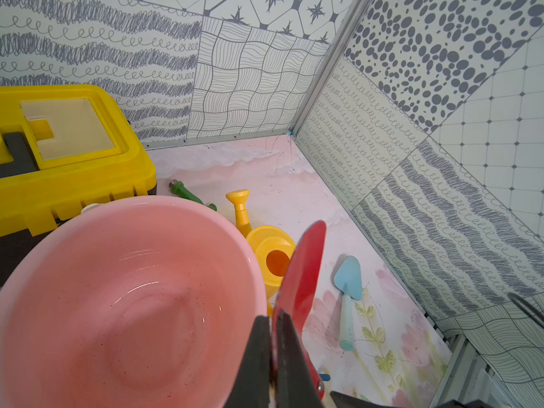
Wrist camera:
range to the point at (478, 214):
49.8 cm.
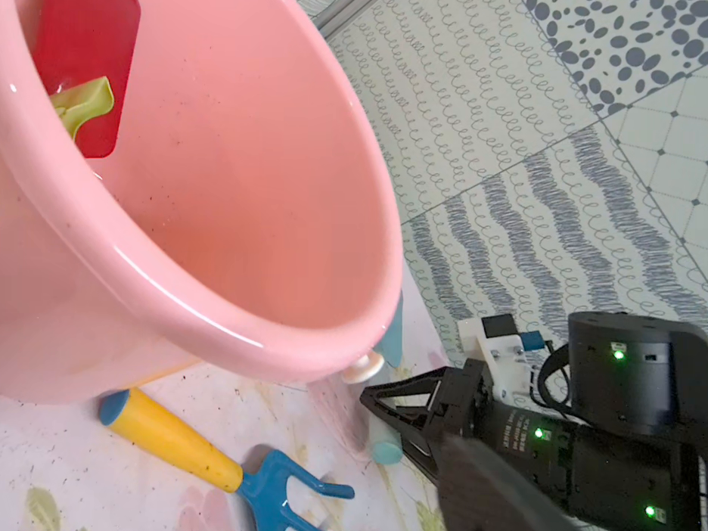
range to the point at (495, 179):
76.9 cm.
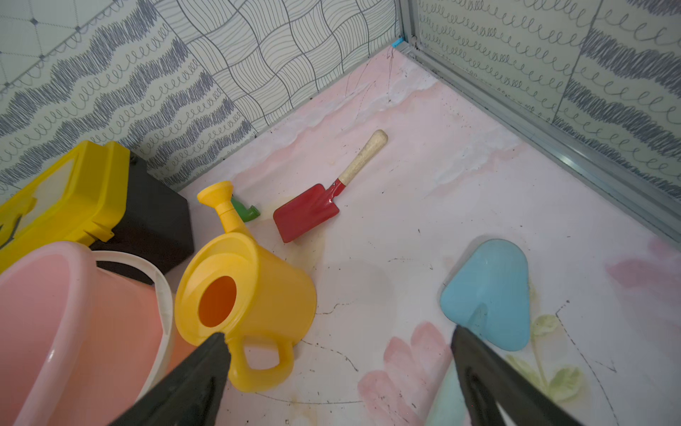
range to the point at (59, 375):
15.0 cm.
